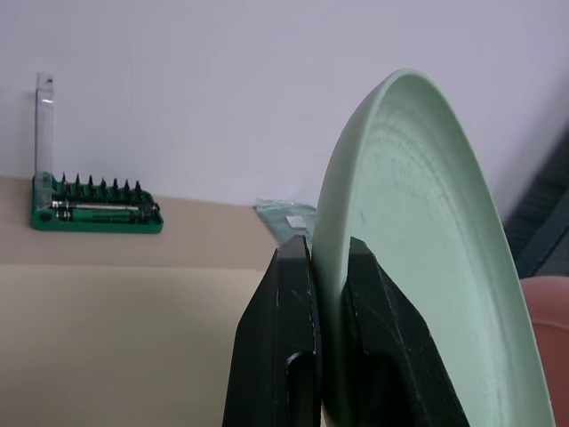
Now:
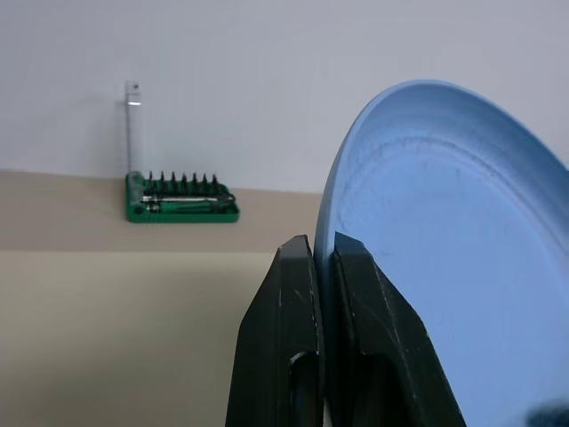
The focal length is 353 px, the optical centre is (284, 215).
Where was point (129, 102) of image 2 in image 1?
[39, 98]
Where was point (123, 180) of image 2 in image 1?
[29, 181]
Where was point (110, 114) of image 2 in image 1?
[17, 107]
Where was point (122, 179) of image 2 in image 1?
[28, 180]
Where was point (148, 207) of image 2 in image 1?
[58, 214]
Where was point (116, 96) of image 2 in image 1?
[26, 88]
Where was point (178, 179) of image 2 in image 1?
[96, 184]
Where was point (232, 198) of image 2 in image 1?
[156, 208]
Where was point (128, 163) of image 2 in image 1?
[35, 162]
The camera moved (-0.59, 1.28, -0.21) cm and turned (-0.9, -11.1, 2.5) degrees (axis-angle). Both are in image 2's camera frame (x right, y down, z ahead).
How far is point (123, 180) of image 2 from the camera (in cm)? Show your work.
Same point in image 1: (29, 181)
Lens distortion: small
With the camera's turn undone = (29, 181) rotated by (0.9, 11.1, -2.5) degrees = (120, 188)
Parallax in y = 188 - 180 = 8 px, too small to triangulate
Estimated depth ~ 53.5 cm
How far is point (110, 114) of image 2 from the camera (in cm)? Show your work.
Same point in image 1: (17, 107)
Lens distortion: small
With the camera's turn undone = (17, 107) rotated by (0.9, 11.1, -2.5) degrees = (107, 123)
Parallax in y = 123 - 114 = 9 px, too small to triangulate
Estimated depth ~ 48.5 cm
